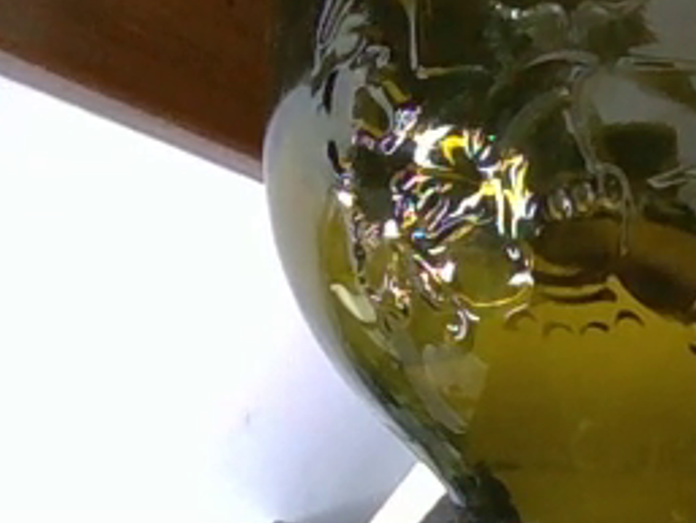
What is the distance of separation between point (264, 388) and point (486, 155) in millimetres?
426

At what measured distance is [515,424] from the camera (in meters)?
0.104

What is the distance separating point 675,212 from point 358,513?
1.629 feet

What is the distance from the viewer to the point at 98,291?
47.5 centimetres

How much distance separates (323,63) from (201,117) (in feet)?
0.195

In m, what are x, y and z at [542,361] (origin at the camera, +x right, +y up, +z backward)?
(0.017, -0.008, -0.100)

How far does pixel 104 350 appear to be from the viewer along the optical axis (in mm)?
495

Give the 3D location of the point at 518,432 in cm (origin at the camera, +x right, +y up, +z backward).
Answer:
(1.5, -1.5, -10.4)

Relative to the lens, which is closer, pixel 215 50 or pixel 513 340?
pixel 513 340

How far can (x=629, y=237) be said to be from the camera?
0.095m

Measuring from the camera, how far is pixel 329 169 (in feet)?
0.355

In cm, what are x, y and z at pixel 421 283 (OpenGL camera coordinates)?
(0.7, -0.2, -10.3)

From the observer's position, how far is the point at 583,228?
9.6 cm

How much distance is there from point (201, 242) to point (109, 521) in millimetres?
159

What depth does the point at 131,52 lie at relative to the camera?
161 millimetres

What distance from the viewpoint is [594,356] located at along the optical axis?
98 millimetres

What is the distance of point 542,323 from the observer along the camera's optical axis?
0.323ft

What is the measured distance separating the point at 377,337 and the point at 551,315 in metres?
0.017
